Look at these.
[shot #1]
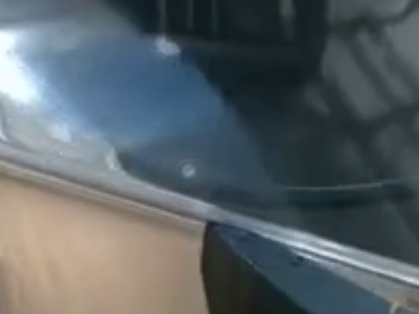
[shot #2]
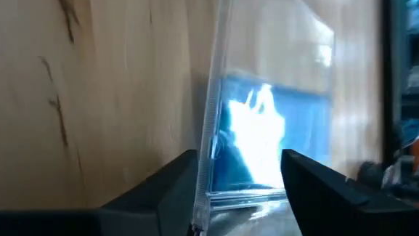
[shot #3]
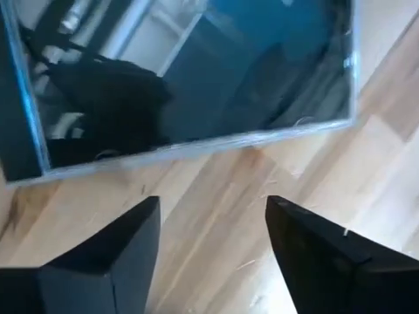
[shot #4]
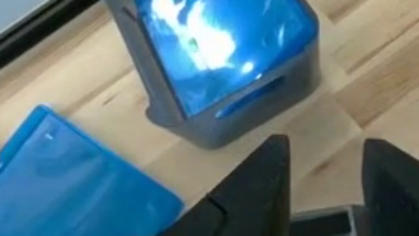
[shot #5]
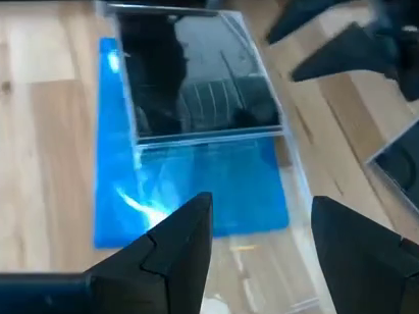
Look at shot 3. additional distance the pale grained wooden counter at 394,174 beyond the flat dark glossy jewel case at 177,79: 5.0 cm
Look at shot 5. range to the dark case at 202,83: 27.2 cm
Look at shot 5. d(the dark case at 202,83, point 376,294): 22.8 cm
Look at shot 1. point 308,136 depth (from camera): 12.9 cm
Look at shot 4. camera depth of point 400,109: 38.0 cm
